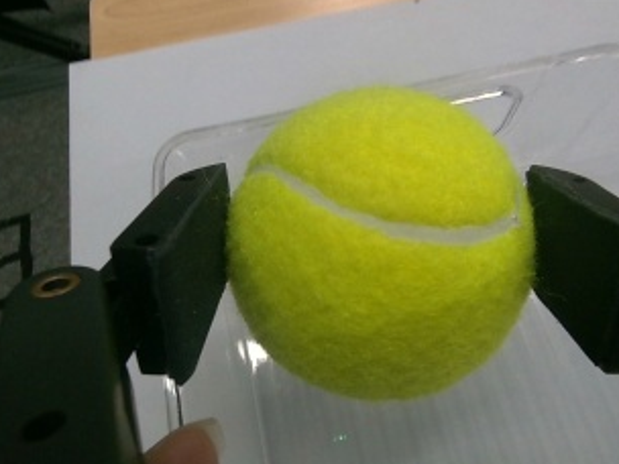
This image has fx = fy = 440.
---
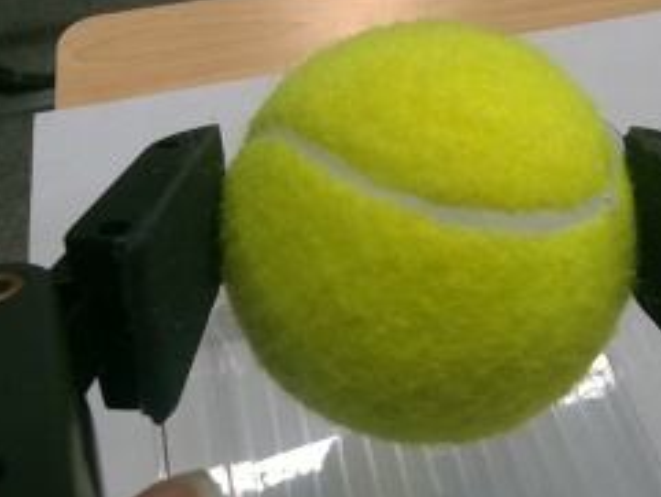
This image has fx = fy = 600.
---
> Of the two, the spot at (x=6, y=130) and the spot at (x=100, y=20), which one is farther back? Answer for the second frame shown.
The spot at (x=6, y=130).
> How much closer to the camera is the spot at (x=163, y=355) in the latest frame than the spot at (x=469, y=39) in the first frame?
0.16 meters.
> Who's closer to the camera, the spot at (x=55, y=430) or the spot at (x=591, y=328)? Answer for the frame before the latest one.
The spot at (x=55, y=430).
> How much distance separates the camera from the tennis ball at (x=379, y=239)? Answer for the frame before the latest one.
Around 0.06 meters.
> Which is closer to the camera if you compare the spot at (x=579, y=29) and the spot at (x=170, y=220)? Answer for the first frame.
The spot at (x=170, y=220).
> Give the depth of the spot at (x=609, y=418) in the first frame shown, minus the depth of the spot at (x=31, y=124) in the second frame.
-1.09 meters.
